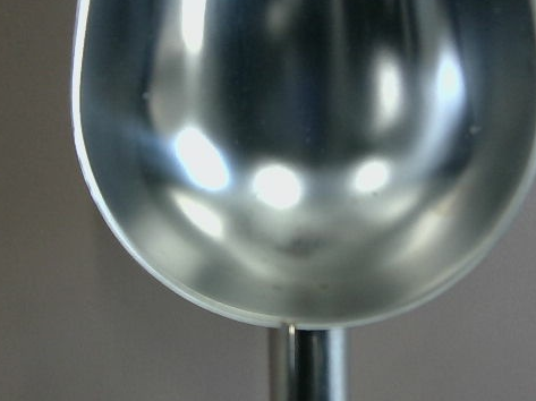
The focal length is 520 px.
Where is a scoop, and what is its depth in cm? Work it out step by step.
Location: (309, 85)
Opposite edges: (85, 175), (533, 175)
Size in the image = 533 - 85 = 448 px
Physical size ≈ 10.4 cm
Depth = focal length × physical size / size in the image = 520 × 10.4 / 448 = 12.1 cm
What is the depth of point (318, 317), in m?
0.106
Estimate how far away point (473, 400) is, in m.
0.243
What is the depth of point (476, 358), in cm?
23.8
